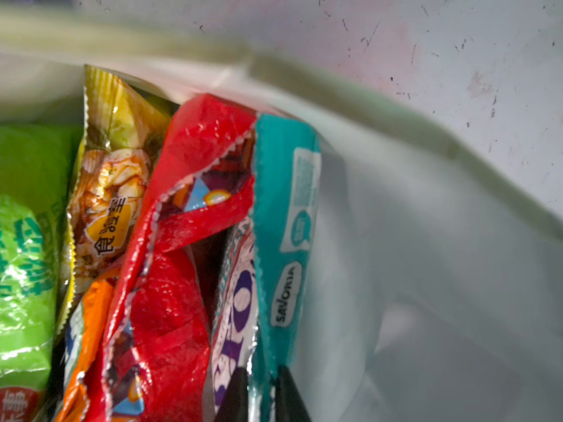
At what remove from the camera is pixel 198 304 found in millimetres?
123

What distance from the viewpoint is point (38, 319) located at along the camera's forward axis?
0.11 m

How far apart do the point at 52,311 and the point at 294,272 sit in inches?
4.27

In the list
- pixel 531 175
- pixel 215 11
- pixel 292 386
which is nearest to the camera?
pixel 292 386

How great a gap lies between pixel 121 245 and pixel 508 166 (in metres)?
0.43

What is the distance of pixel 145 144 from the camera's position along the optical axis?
0.428 feet

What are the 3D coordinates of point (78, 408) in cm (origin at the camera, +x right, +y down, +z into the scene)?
(-7.6, 6.9, 9.8)

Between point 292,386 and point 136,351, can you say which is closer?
point 292,386

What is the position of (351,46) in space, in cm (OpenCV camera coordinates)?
(6.8, -15.2, 29.3)

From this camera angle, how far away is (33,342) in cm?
11.0

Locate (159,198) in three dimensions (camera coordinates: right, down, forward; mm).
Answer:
(-39, -4, 87)

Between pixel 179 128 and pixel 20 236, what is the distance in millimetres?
72

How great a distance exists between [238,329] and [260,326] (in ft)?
0.05

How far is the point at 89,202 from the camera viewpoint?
0.12 m

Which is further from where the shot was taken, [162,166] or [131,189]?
[131,189]

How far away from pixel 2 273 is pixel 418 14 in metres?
0.38

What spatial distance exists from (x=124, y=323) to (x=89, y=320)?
21 mm

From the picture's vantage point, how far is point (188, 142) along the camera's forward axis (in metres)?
0.09

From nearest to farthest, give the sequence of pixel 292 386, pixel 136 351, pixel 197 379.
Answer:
pixel 292 386
pixel 136 351
pixel 197 379

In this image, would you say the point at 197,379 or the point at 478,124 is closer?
the point at 197,379

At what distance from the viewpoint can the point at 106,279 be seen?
0.366 ft

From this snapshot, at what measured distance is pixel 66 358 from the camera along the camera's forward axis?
0.12 m

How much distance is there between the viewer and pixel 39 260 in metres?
0.10
